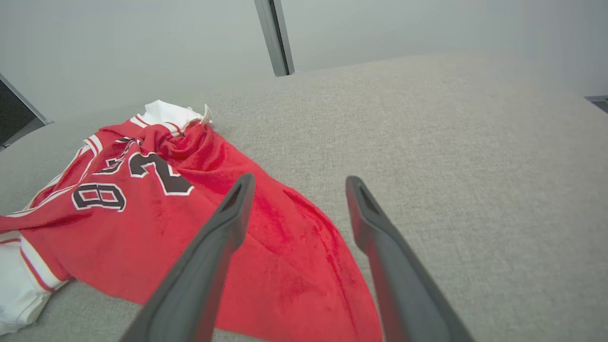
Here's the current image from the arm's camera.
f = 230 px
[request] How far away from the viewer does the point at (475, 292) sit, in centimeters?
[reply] 14.0 centimeters.
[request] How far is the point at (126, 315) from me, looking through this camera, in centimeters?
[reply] 17.2 centimeters.
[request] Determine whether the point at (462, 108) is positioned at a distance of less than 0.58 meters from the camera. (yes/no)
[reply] Yes.
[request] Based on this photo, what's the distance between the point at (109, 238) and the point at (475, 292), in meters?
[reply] 0.280 meters.
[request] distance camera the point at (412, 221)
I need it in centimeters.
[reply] 17.8 centimeters.
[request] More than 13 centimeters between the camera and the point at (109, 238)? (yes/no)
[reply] Yes.
